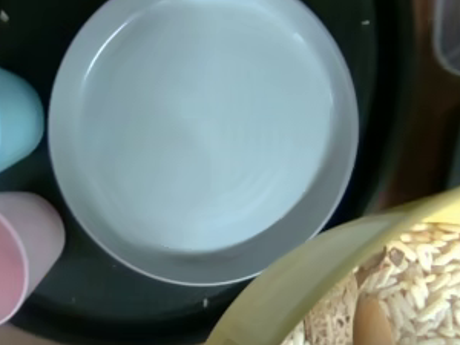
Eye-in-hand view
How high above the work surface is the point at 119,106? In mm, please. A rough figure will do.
~0 millimetres.
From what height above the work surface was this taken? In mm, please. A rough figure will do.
~326 millimetres.
